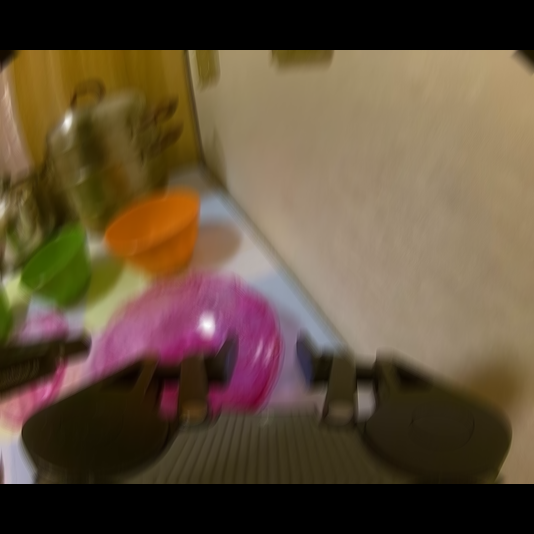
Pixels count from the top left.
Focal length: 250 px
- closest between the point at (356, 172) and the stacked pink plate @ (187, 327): the point at (356, 172)
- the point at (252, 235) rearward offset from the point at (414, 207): 28.5 centimetres
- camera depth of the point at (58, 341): 12.0 centimetres
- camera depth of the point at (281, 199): 28.0 centimetres
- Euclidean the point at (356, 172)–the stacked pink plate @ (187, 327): 22.6 centimetres
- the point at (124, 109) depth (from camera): 33.6 centimetres
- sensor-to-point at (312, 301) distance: 29.1 centimetres
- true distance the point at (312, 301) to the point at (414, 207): 19.0 centimetres
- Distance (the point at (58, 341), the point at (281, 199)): 26.1 centimetres
